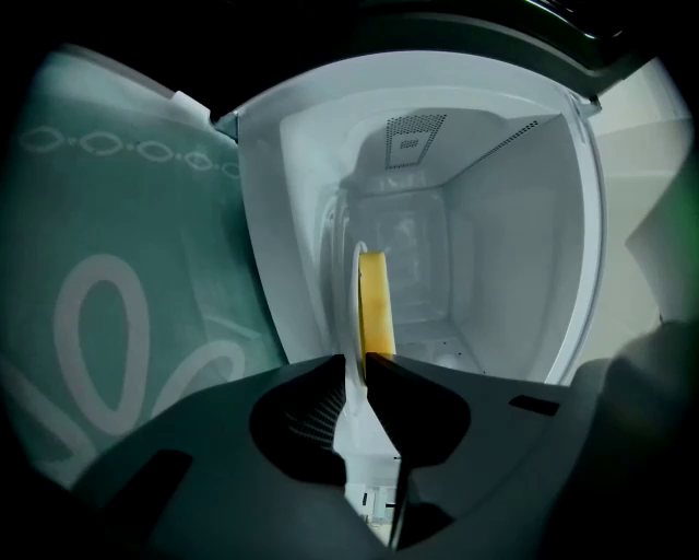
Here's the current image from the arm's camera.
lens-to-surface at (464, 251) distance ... 24.4 cm
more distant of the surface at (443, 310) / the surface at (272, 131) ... The surface at (443, 310)
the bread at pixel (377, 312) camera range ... 12.1 cm
